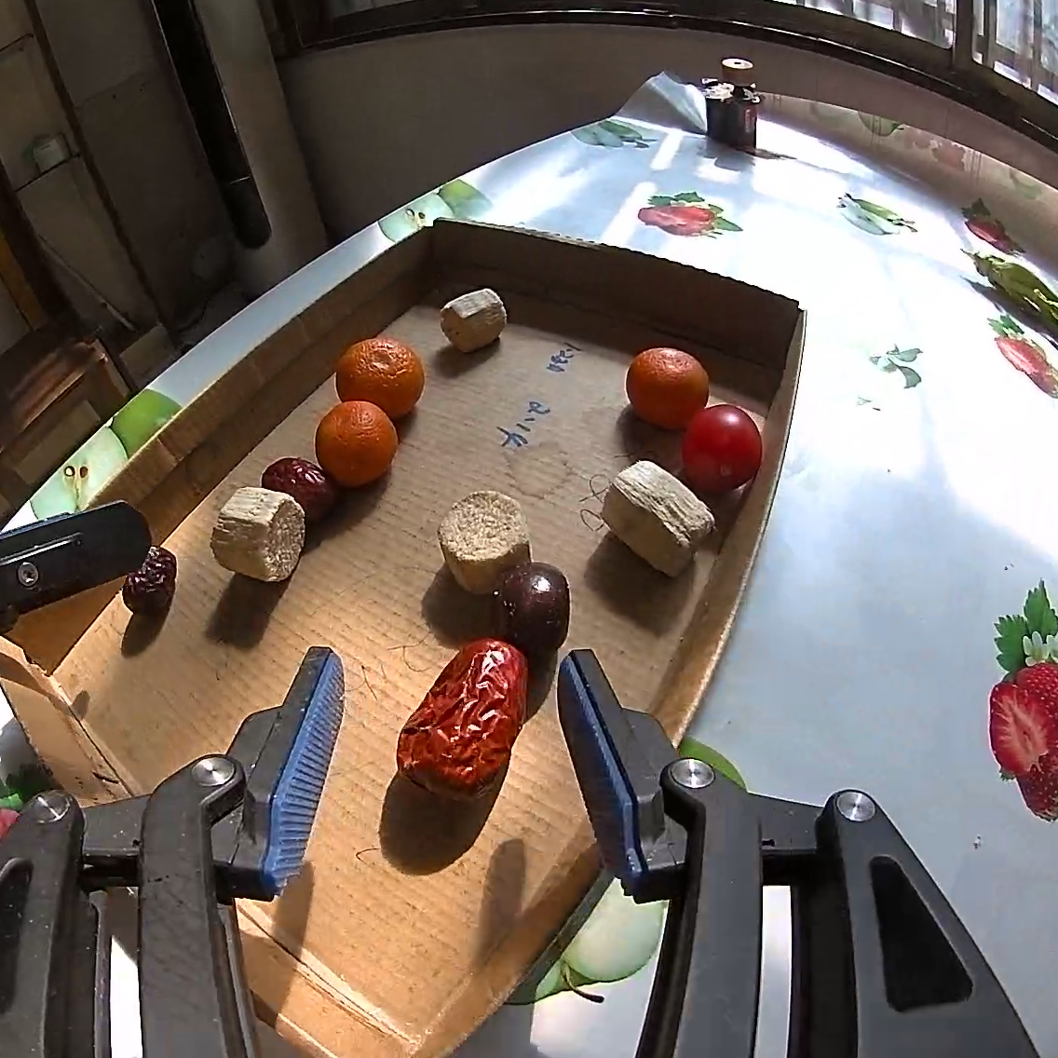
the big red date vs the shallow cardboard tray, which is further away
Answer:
The shallow cardboard tray.
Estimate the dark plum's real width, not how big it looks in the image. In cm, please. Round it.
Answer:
2 cm.
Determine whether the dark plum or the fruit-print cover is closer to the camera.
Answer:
The dark plum.
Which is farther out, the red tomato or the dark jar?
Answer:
The dark jar.
